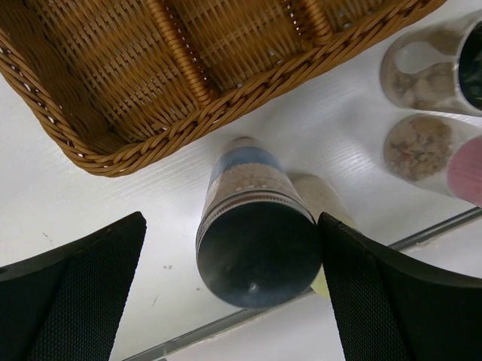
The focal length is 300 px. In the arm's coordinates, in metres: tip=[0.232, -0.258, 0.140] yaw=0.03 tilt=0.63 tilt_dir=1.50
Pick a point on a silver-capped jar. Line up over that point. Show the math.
Silver-capped jar: at (256, 240)
Where the gripper would land: (229, 216)
Gap right in the image ≈ 0.011 m
Gap up in the image ≈ -0.001 m
Image right, in the arm's axes = (cos(yaw), sin(yaw)) = (cos(0.03), sin(0.03)) = (1.000, 0.030)
Image up, in the arm's axes = (-sin(yaw), cos(yaw)) = (-0.030, 1.000)
Move = gap right × image right + gap up × image up = 0.011 × (1.000, 0.030) + (-0.001) × (-0.030, 1.000) = (0.011, -0.001) m
New position = tip + move = (0.232, -0.258) + (0.011, -0.001) = (0.243, -0.259) m
Length of the move = √(0.011² + (-0.001)²) = 0.011 m
Lined up to begin with (within 0.02 m)? 0.011 < 0.02, so yes
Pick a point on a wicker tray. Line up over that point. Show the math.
Wicker tray: at (114, 89)
Where the gripper would land: (229, 216)
Gap right in the image ≈ -0.091 m
Gap up in the image ≈ 0.066 m
Image right, in the arm's axes = (cos(yaw), sin(yaw)) = (cos(0.03), sin(0.03)) = (1.000, 0.030)
Image up, in the arm's axes = (-sin(yaw), cos(yaw)) = (-0.030, 1.000)
Move = gap right × image right + gap up × image up = -0.091 × (1.000, 0.030) + 0.066 × (-0.030, 1.000) = (-0.093, 0.063) m
New position = tip + move = (0.232, -0.258) + (-0.093, 0.063) = (0.139, -0.195) m
Length of the move = √((-0.093)² + 0.063²) = 0.112 m
Lined up to begin with (within 0.02 m)? 0.112 ≥ 0.02, so no
